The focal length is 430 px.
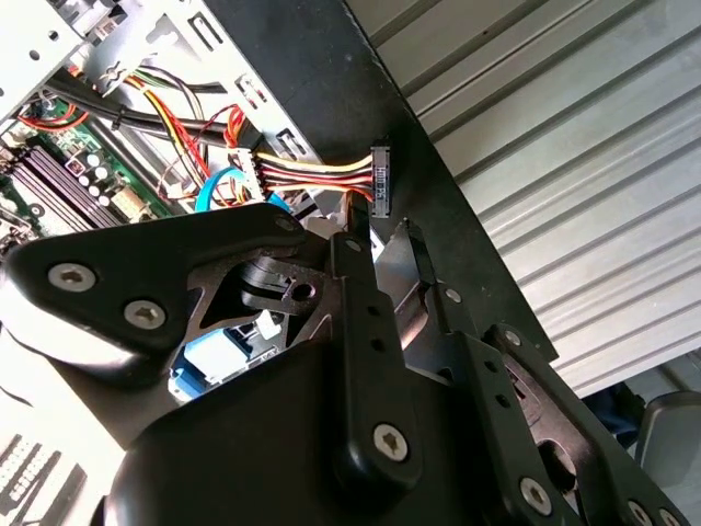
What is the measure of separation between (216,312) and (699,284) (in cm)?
45.6

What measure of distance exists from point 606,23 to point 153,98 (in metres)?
0.29

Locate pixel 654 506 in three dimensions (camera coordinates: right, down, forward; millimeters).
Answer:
(58, 47, 82)

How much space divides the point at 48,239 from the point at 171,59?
0.26m

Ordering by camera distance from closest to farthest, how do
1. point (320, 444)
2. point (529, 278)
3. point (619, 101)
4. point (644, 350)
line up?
point (320, 444), point (619, 101), point (529, 278), point (644, 350)

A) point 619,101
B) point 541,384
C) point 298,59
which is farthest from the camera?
point 619,101

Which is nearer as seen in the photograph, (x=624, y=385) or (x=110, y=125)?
(x=110, y=125)

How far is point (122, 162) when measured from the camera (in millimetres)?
315

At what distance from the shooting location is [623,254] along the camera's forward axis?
378 mm

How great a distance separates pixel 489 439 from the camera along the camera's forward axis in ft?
0.24

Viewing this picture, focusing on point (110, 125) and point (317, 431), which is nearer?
point (317, 431)

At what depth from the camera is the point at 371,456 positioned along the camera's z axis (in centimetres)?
6.1

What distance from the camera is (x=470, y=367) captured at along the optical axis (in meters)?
0.09

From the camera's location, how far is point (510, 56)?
0.976 ft

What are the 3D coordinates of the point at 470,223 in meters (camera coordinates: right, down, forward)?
(0.046, -0.015, 0.166)

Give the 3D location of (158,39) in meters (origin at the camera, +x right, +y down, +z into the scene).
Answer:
(-0.104, -0.120, 0.234)

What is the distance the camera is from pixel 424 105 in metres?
0.31

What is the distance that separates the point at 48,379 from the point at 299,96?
0.11 m

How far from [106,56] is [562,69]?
0.29 meters

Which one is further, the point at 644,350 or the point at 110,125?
the point at 644,350

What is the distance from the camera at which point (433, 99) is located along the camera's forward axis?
0.31 metres

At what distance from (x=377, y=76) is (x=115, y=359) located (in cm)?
11.3

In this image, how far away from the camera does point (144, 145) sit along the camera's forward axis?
0.32 m
